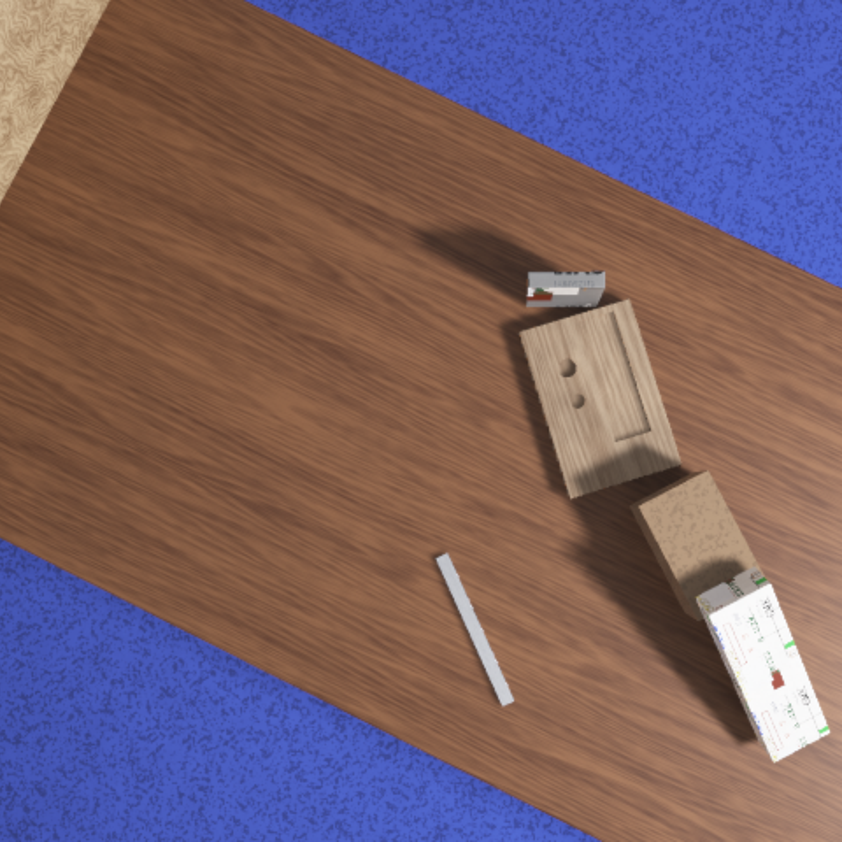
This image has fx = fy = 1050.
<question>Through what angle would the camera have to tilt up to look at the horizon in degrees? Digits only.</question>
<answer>84</answer>
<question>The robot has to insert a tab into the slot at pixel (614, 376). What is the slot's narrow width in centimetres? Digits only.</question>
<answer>3</answer>
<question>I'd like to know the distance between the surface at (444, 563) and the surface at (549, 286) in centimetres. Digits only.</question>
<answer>25</answer>
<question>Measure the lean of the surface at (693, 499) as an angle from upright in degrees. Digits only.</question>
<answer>90</answer>
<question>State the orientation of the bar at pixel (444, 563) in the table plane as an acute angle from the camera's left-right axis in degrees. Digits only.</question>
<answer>66</answer>
